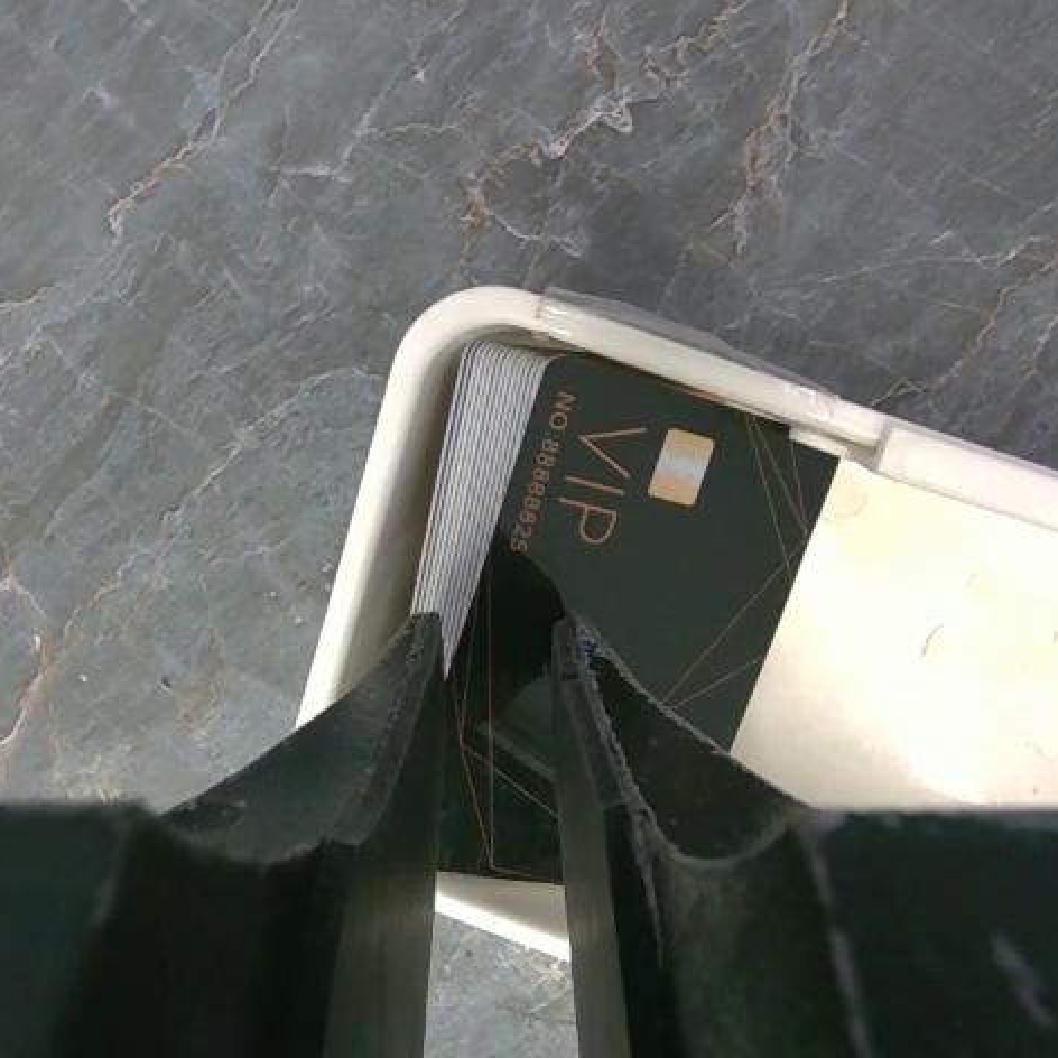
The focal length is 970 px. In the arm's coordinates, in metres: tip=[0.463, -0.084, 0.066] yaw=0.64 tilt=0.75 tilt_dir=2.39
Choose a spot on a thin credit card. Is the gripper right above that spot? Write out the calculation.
Thin credit card: at (669, 492)
Going straight down, the gripper lands at: (501, 627)
Gap right in the image ≈ 0.026 m
Gap up in the image ≈ 0.021 m
Image right, in the arm's axes = (cos(yaw), sin(yaw)) = (cos(0.64), sin(0.64)) = (0.802, 0.597)
Image up, in the arm's axes = (-sin(yaw), cos(yaw)) = (-0.597, 0.802)
Move = gap right × image right + gap up × image up = 0.026 × (0.802, 0.597) + 0.021 × (-0.597, 0.802) = (0.008, 0.032) m
Goal = tip + move = (0.463, -0.084) + (0.008, 0.032) = (0.471, -0.052) m
Distance to move = √(0.008² + 0.032²) = 0.033 m
Lined up (within 0.02 m)? 0.033 ≥ 0.02, so no
